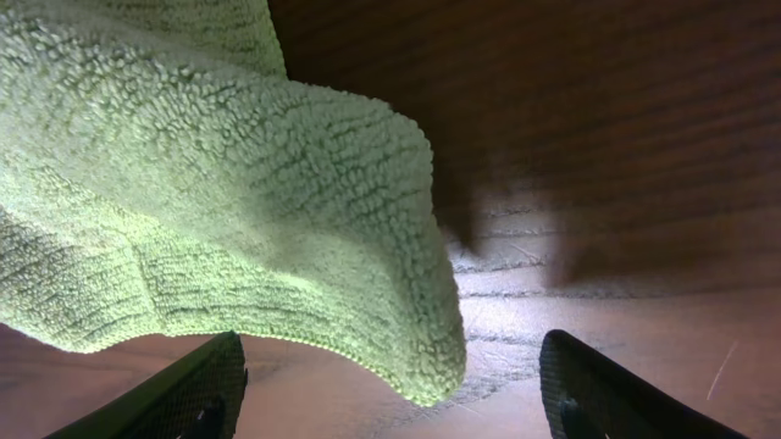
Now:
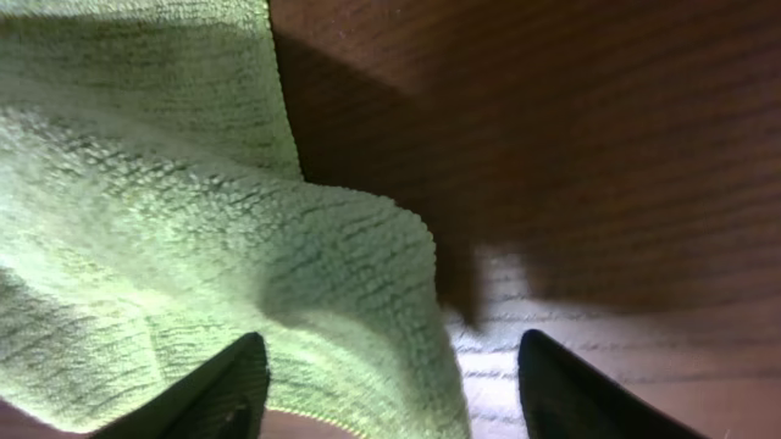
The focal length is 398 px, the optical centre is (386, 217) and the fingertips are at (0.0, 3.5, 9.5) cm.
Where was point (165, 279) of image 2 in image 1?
[139, 192]
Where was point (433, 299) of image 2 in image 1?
[430, 210]
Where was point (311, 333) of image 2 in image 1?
[300, 253]
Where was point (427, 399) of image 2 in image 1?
[421, 312]
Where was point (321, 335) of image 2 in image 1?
[310, 255]
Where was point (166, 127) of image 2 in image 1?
[133, 24]
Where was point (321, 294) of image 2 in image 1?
[307, 198]
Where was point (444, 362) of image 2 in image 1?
[440, 274]
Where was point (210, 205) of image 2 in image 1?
[180, 98]
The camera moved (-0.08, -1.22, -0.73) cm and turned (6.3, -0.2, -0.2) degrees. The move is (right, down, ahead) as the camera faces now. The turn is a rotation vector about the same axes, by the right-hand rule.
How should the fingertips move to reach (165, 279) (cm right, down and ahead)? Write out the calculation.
Match in image 1: (139, 192)
Lens distortion: small
Without the rotation = (139, 192) rotated by (-6.3, 0.2, 0.2) degrees = (141, 235)
Parallax in y = 235 − 279 = -44 px
Pixels from centre = 235 − 217 = 18 px
Depth = (focal length × move down − pixels from centre × move ahead) ÷ parallax = (398 × (-1.22) − 18 × (-0.73)) ÷ (-44) = (-485.56 − (-13.14)) ÷ (-44) = -472.42 ÷ (-44) = 10.7 cm
Right of the camera = (x − centre x) × depth ÷ focal length = (165 − 386) × 10.7 ÷ 398 = -5.9 cm
Down from the camera = (y − centre y) × depth ÷ focal length = (279 − 217) × 10.7 ÷ 398 = 1.7 cm
From the fingertips = (right, down, depth) − fingertips = (-5.9, 1.7, 10.7) − (0.0, 3.5, 9.5) = (-5.9, -1.8, 1.2) cm
Would the fingertips close on that exact spot? no
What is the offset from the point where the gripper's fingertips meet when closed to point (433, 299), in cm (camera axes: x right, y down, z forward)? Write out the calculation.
Match in image 1: (430, 210)
Lens distortion: small
Without the rotation = (430, 210) rotated by (-6.3, 0.2, 0.2) degrees = (432, 254)
Parallax in y = 254 − 299 = -45 px
Pixels from centre = 254 − 217 = 37 px
Depth = (focal length × move down − pixels from centre × move ahead) ÷ parallax = (398 × (-1.22) − 37 × (-0.73)) ÷ (-45) = (-485.56 − (-27.01)) ÷ (-45) = -458.55 ÷ (-45) = 10.2 cm
Right of the camera = (x − centre x) × depth ÷ focal length = (433 − 386) × 10.2 ÷ 398 = 1.2 cm
Down from the camera = (y − centre y) × depth ÷ focal length = (299 − 217) × 10.2 ÷ 398 = 2.1 cm
From the fingertips = (right, down, depth) − fingertips = (1.2, 2.1, 10.2) − (0.0, 3.5, 9.5) = (1.2, -1.4, 0.7) cm
Would the fingertips close on that exact spot? maybe
